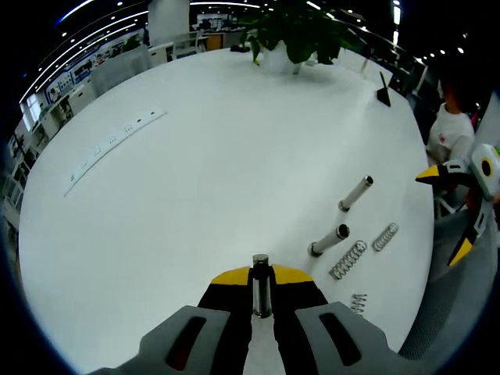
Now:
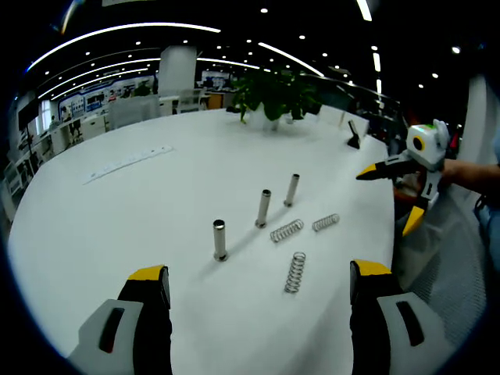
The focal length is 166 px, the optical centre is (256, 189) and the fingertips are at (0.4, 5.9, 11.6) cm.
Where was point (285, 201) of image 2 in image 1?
[342, 204]
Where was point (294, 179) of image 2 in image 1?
[363, 184]
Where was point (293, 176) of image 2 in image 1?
[363, 181]
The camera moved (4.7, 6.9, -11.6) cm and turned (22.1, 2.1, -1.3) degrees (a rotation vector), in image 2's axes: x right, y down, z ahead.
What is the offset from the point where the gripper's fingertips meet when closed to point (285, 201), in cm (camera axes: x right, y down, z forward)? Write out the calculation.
In image 1: (342, 204)
Lens distortion: small
With the camera's turn undone = (342, 204) rotated by (-22.1, -2.1, 1.3) degrees = (343, 276)
Disparity in y = 276 − 201 = 75 px
Pixels from centre = 276 − 189 = 87 px
Depth = (focal length × move down − pixels from centre × move ahead) ÷ disparity = (166 × 6.9 − 87 × (-11.6)) ÷ 75 = (1145.4 − (-1009.2)) ÷ 75 = 2154.6 ÷ 75 = 28.7 cm
Right of the camera = (x − centre x) × depth ÷ focal length = (285 − 256) × 28.7 ÷ 166 = 5.0 cm
Down from the camera = (y − centre y) × depth ÷ focal length = (201 − 189) × 28.7 ÷ 166 = 2.1 cm
Offset = (right, down, depth) − fingertips = (5.0, 2.1, 28.7) − (0.4, 5.9, 11.6) = (4.6, -3.8, 17.1) cm
Would the fingertips close on that exact spot? no
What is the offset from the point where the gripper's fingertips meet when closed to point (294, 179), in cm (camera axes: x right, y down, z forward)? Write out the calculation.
In image 1: (363, 184)
Lens distortion: noticeable, but triangulation still works here
With the camera's turn undone = (363, 184) rotated by (-22.1, -2.1, 1.3) degrees = (361, 253)
Disparity in y = 253 − 179 = 74 px
Pixels from centre = 253 − 189 = 64 px
Depth = (focal length × move down − pixels from centre × move ahead) ÷ disparity = (166 × 6.9 − 64 × (-11.6)) ÷ 74 = (1145.4 − (-742.4)) ÷ 74 = 1887.8 ÷ 74 = 25.5 cm
Right of the camera ≈ 5.8 cm
Down from the camera ≈ -1.7 cm
Offset = (right, down, depth) − fingertips = (5.8, -1.7, 25.5) − (0.4, 5.9, 11.6) = (5.4, -7.6, 13.9) cm
Would the fingertips close on that exact spot? no
